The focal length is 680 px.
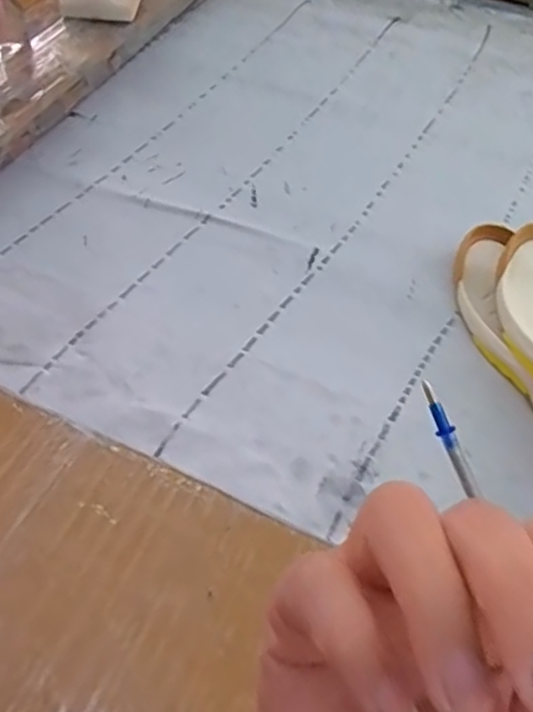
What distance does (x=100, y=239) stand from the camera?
2.111 feet

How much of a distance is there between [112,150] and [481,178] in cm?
40.1

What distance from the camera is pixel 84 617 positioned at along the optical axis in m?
0.43

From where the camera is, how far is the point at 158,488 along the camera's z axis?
46.9 cm

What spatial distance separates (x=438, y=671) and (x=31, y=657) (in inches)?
13.07

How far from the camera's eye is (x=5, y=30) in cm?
73.9

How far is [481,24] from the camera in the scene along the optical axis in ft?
2.96

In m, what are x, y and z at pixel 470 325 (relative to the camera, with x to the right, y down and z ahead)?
(0.174, -0.029, 0.587)

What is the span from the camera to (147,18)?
794 mm

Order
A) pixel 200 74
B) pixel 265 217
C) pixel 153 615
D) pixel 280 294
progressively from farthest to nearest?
pixel 200 74
pixel 265 217
pixel 280 294
pixel 153 615

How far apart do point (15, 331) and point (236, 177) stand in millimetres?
277

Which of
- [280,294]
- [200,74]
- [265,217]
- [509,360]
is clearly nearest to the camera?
[509,360]

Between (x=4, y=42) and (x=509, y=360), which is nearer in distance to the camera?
(x=509, y=360)

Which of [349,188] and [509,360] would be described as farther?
[349,188]

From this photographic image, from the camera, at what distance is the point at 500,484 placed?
0.53 meters

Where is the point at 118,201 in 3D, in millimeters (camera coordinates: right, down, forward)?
(-152, -160, 675)

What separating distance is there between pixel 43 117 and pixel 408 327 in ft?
1.46

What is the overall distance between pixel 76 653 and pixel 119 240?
13.99 inches

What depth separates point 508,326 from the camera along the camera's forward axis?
55.5 centimetres

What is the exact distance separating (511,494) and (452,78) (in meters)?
0.54

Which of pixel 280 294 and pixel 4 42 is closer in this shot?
pixel 280 294

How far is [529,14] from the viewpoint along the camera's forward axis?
93.1cm

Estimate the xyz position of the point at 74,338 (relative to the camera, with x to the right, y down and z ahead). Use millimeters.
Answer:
(-161, -18, 574)
